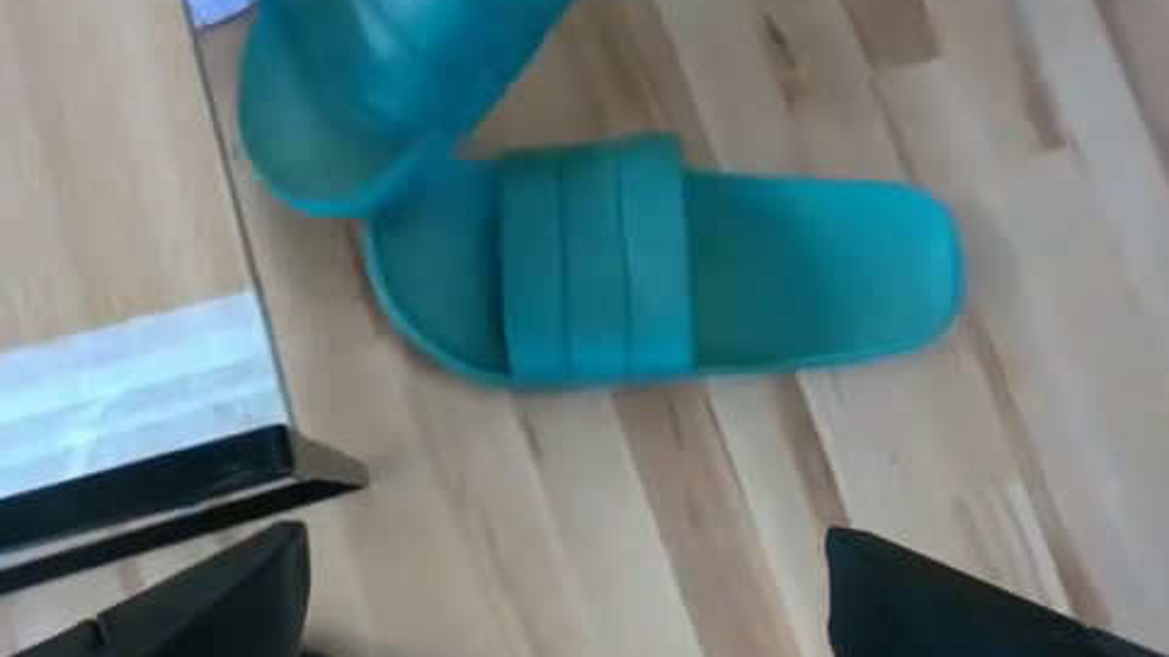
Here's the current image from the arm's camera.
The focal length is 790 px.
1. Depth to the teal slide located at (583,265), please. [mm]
I'd say 313 millimeters.
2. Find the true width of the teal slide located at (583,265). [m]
About 0.098 meters, judging by the image.
